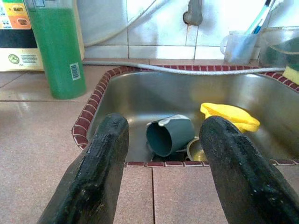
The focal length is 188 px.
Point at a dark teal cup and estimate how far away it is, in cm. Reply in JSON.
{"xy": [168, 135], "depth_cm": 41.8}
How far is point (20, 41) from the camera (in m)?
0.346
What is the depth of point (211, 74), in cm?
47.5
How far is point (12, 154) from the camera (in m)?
0.204
